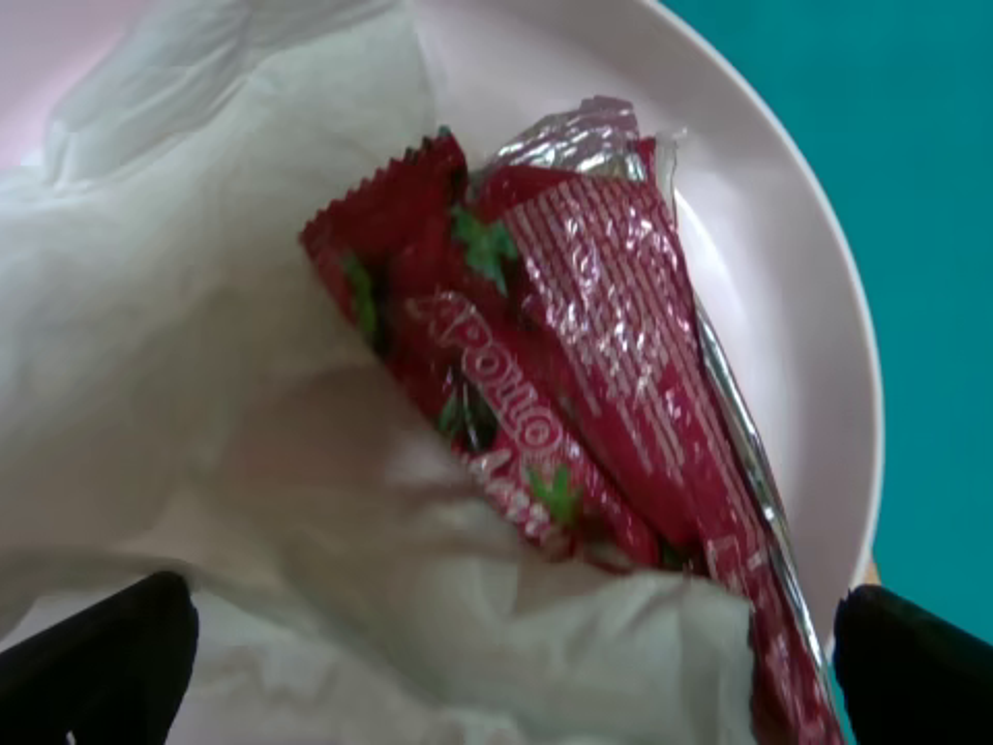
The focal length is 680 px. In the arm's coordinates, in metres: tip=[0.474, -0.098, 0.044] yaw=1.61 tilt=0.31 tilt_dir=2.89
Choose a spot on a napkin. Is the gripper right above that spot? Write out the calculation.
Napkin: pixel (133, 414)
Spot straight below the gripper: (506, 573)
Offset right in the image ≈ -0.064 m
Offset up in the image ≈ 0.023 m
Image right, in the arm's axes = (cos(yaw), sin(yaw)) = (cos(1.61), sin(1.61)) = (-0.039, 0.999)
Image up, in the arm's axes = (-sin(yaw), cos(yaw)) = (-0.999, -0.039)
Move = offset right * image right + offset up * image up = -0.064 * (-0.039, 0.999) + 0.023 * (-0.999, -0.039) = (-0.020, -0.065) m
Goal = tip + move = (0.474, -0.098) + (-0.020, -0.065) = (0.454, -0.163) m
Length of the move = sqrt((-0.020)^2 + (-0.065)^2) = 0.068 m
Lined up (within 0.02 m)? 0.068 >= 0.02, so no
